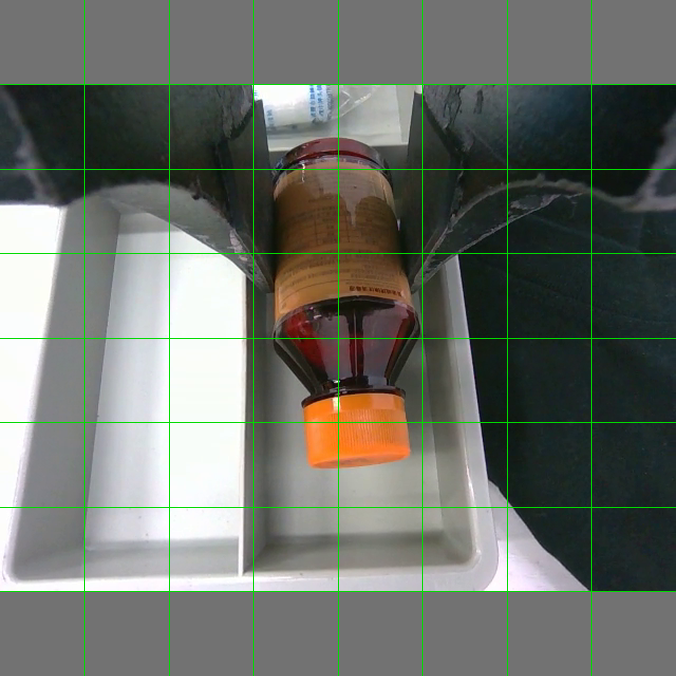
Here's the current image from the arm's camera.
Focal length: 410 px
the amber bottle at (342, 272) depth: 4 in.
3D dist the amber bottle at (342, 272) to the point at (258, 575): 3 in.
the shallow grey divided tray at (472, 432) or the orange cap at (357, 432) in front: The orange cap.
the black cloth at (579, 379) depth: 6 in.
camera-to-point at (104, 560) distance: 5 in.
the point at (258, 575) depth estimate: 4 in.
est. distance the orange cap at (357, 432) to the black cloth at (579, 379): 4 in.
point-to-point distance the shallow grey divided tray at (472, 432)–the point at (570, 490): 2 in.
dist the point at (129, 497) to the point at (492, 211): 6 in.
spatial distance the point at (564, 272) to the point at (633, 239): 1 in.
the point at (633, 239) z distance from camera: 6 in.
